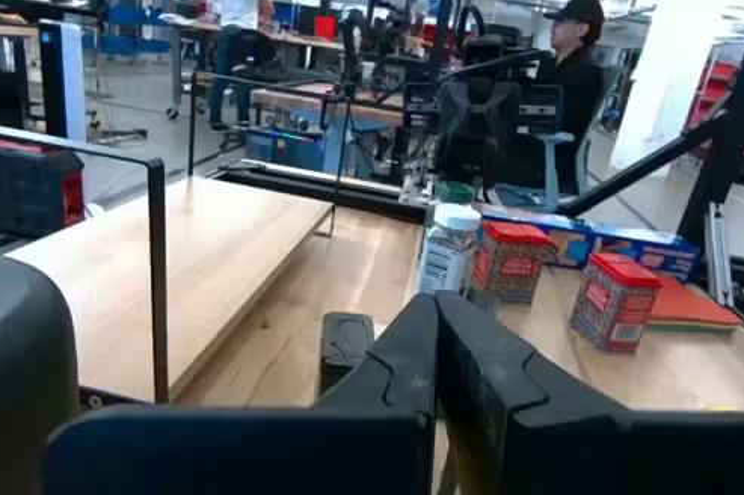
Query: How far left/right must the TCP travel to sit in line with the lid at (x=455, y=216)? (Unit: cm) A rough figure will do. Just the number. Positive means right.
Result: 5
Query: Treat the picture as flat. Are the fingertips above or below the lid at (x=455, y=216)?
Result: below
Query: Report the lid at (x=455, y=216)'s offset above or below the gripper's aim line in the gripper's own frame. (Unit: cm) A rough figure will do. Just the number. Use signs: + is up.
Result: -9
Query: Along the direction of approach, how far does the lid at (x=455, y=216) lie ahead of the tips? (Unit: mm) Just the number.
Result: 341
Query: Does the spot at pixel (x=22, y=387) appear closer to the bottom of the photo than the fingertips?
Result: yes
